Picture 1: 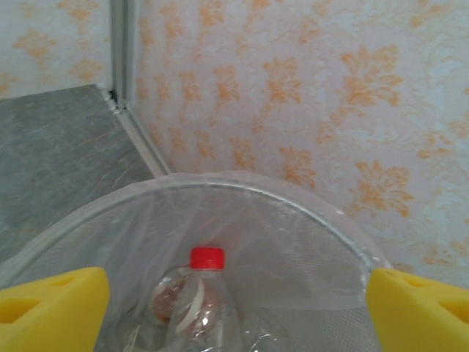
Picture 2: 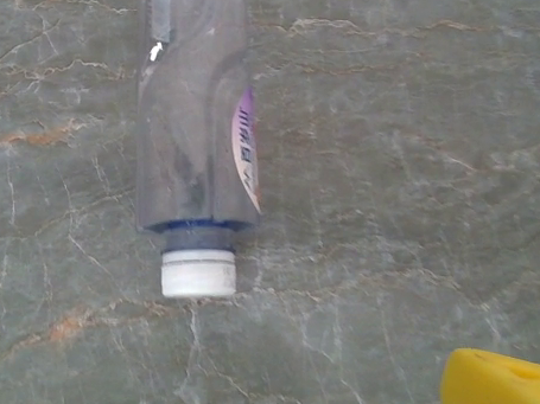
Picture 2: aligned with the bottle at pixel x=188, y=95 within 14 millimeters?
no

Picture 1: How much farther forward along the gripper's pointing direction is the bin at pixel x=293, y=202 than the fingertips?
The bin at pixel x=293, y=202 is 110 millimeters ahead.

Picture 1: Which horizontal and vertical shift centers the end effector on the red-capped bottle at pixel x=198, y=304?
Jog 35 millimeters to the left and 148 millimeters down.

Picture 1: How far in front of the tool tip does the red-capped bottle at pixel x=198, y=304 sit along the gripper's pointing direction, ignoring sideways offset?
About 113 millimeters along the axis.

